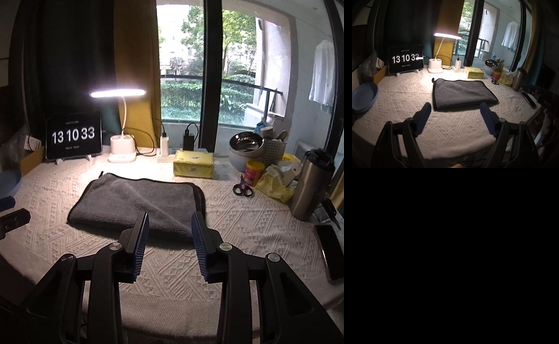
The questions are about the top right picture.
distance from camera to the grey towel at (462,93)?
35.4 cm
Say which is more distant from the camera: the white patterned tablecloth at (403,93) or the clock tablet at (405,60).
the clock tablet
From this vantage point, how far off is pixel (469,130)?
21.5 cm
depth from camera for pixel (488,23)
184.6 cm
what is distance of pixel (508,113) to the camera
28.4 cm
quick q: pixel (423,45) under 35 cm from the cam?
no
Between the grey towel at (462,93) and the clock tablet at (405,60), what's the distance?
40.3 cm
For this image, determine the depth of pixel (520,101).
35.8 cm
